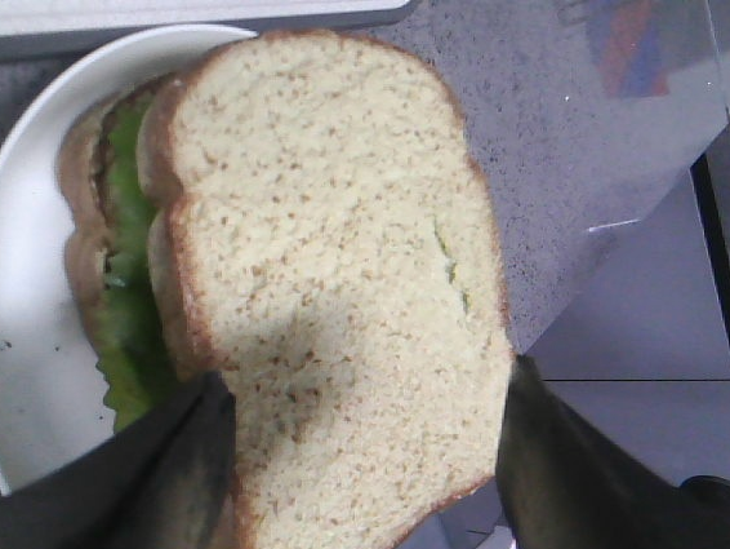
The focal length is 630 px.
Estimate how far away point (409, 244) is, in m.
0.182
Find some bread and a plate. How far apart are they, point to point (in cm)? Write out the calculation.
Bread: at (324, 255), depth ≈ 16.2 cm
Plate: at (38, 386), depth ≈ 16.4 cm
Offset in the image plane ≈ 8.1 cm
Depth offset = 16.4 - 16.2 = 0.2 cm
Distance = sqrt(offset in the image plane^2 + depth offset^2) = sqrt(8.1^2 + 0.2^2) = 8.1 cm
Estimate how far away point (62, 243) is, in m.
0.172
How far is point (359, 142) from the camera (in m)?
0.170
